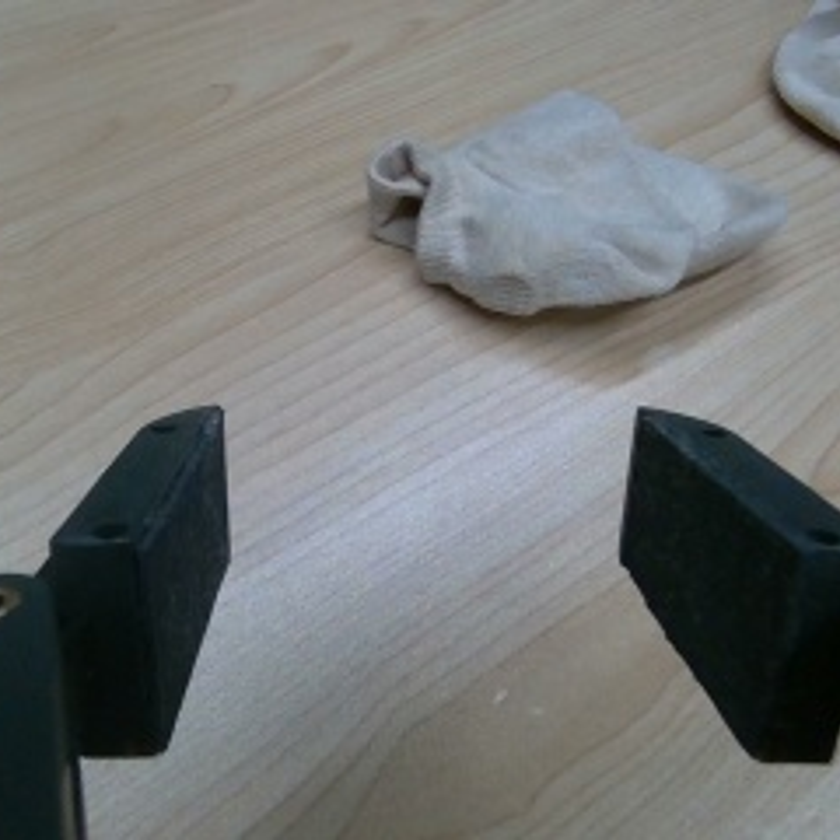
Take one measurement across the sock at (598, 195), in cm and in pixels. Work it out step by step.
Physical size ~ 10.5 cm
Edge pixels: (372, 233), (721, 175)
Apparent size = sqrt((721 - 372)**2 + (233 - 175)**2) = 354 px
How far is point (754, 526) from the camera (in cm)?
7.4
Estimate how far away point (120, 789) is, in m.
0.135
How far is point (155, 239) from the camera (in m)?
0.222
